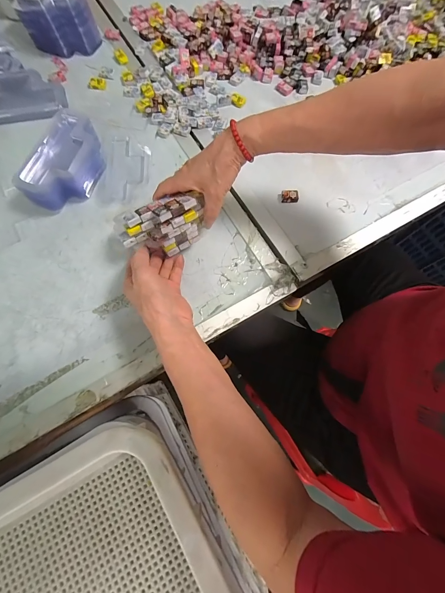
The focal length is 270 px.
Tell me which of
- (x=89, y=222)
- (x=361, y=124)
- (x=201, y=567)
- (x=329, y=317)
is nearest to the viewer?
(x=201, y=567)

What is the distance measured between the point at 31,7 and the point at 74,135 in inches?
11.11

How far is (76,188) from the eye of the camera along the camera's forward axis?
38.6 cm

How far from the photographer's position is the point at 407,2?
57.0 cm

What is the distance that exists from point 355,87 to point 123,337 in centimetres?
36.2

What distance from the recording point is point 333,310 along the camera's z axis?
3.414ft

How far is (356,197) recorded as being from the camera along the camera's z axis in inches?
16.75

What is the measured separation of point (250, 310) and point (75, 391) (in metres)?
0.241

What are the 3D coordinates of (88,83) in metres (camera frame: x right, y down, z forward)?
(-0.241, -0.385, 0.482)

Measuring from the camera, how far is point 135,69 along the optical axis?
1.639ft

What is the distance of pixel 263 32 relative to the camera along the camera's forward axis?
0.505 m

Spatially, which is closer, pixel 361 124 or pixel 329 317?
pixel 361 124

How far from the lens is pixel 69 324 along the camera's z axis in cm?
35.3

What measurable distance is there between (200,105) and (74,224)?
0.294m

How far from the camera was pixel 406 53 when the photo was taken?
1.679 feet

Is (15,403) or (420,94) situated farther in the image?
(15,403)

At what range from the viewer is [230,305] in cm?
36.7

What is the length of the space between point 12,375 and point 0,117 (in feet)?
1.371

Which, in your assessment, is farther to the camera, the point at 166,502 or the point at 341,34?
the point at 341,34

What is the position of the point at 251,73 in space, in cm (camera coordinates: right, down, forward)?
(5.5, -41.6, 50.0)

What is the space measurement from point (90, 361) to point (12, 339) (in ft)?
0.350

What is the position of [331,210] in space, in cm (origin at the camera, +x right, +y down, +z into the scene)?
(17.0, -13.5, 42.0)

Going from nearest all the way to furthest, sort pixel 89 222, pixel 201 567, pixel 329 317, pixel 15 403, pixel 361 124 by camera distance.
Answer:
pixel 201 567 < pixel 361 124 < pixel 15 403 < pixel 89 222 < pixel 329 317
